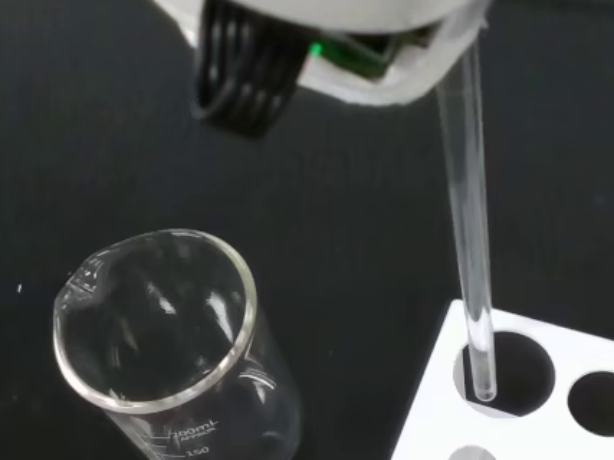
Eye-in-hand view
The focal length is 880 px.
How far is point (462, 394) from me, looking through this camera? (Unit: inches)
That's 10 inches.

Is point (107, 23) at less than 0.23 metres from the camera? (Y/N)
N.

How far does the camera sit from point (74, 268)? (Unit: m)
About 0.43 metres.

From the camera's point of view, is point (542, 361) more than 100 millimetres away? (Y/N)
Y.

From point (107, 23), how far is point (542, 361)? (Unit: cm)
~36 centimetres

